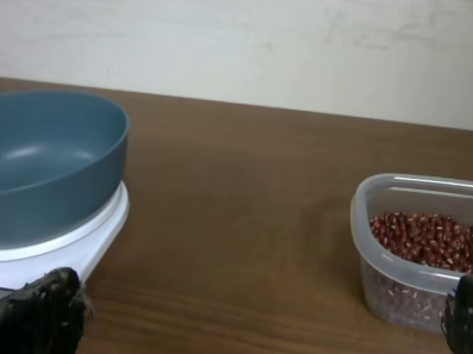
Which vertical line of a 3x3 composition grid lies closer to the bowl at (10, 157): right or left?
left
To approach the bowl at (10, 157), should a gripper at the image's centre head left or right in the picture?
left
